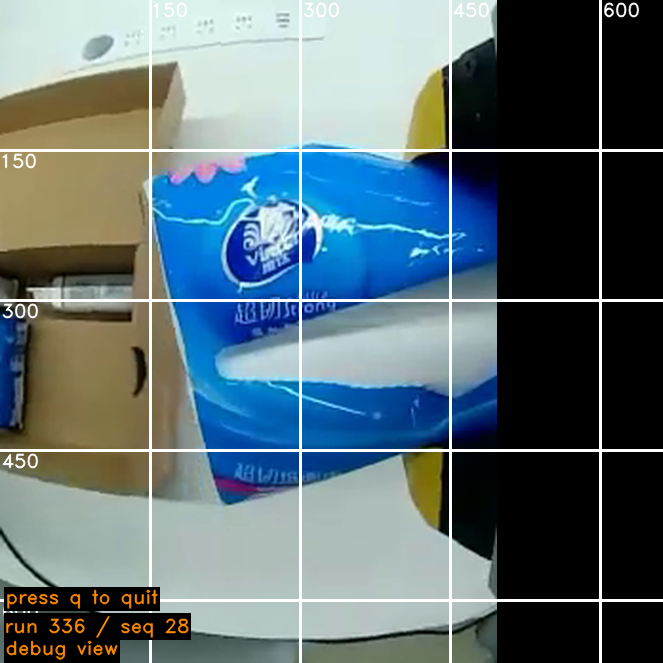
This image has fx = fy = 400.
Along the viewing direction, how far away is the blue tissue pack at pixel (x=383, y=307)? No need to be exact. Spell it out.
Eight centimetres
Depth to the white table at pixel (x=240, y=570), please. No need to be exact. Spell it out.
Twenty-nine centimetres
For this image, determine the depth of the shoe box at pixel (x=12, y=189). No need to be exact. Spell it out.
Twenty-six centimetres
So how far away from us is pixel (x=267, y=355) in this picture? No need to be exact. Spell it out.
Eight centimetres
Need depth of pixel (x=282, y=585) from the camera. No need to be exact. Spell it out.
Twenty-eight centimetres
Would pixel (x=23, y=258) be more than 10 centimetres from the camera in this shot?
Yes
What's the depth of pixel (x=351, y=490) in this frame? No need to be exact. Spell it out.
Twenty-eight centimetres
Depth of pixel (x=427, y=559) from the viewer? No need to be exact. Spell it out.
Twenty-seven centimetres
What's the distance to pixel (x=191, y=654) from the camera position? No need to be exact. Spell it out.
Twenty-seven centimetres
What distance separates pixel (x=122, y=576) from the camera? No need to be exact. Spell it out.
Thirty centimetres
